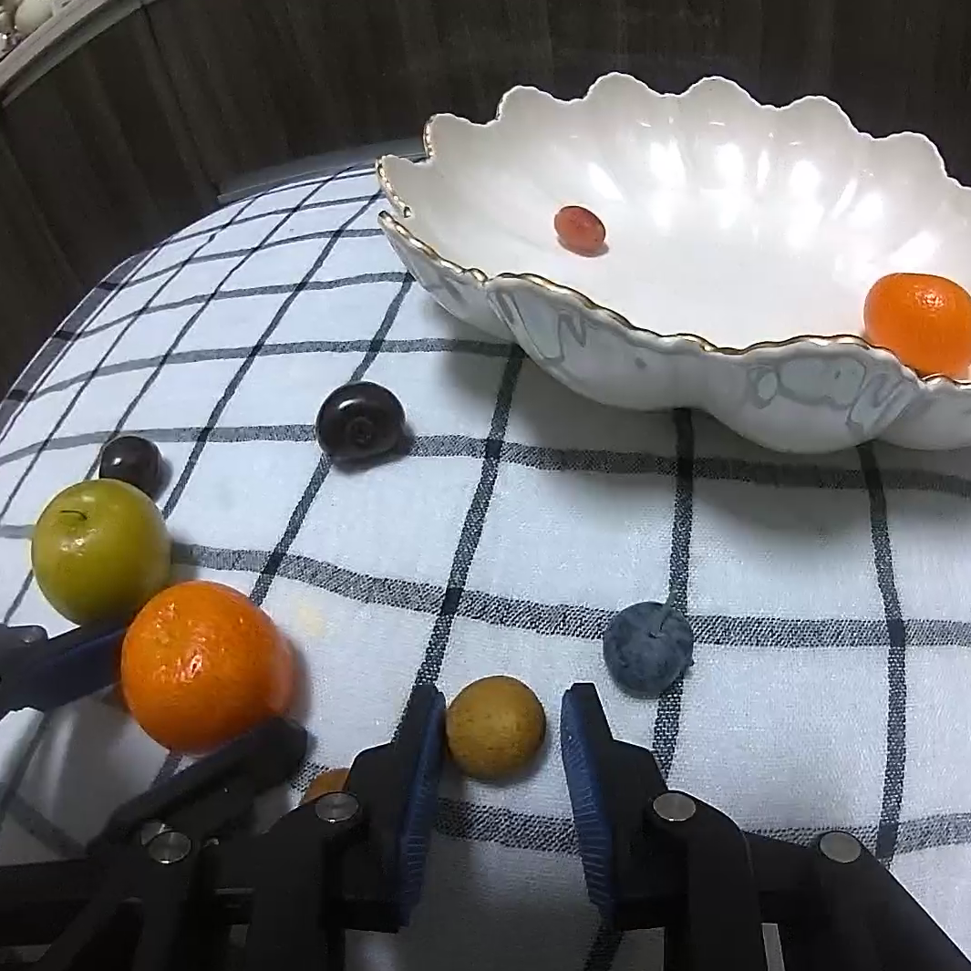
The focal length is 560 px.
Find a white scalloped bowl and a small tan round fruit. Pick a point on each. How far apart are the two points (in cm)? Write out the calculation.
White scalloped bowl: at (750, 221), depth ~ 23.8 cm
Small tan round fruit: at (497, 718), depth ~ 11.0 cm
Difference across the image ~ 24.6 cm
Depth difference = 23.8 - 11.0 = 12.8 cm
Distance = sqrt(difference across the image**2 + depth difference**2) = sqrt(24.6**2 + 12.8**2) = 27.7 cm
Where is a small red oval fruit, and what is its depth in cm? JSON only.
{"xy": [578, 229], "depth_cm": 21.5}
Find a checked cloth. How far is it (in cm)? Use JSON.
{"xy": [917, 669], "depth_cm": 11.4}
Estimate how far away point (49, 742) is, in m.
0.134
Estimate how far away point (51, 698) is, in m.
0.111
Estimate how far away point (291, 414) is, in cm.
19.9
